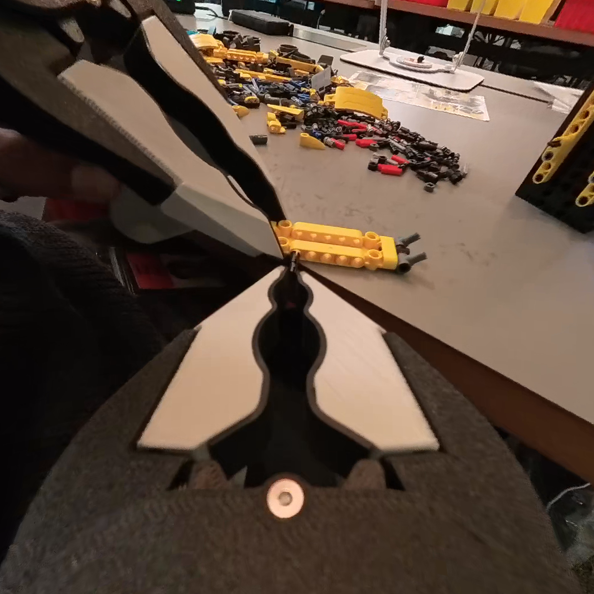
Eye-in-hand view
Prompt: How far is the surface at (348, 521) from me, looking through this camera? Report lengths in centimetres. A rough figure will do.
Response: 5 cm.

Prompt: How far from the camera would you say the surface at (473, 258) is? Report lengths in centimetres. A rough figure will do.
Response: Close to 18 cm.

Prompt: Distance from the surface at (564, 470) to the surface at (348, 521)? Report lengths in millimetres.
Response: approx 586 mm

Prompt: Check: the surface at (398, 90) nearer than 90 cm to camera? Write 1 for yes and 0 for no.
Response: 1

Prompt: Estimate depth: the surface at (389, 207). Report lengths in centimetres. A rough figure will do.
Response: The depth is 21 cm.

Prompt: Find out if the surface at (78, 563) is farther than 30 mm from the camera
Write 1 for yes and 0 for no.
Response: 1

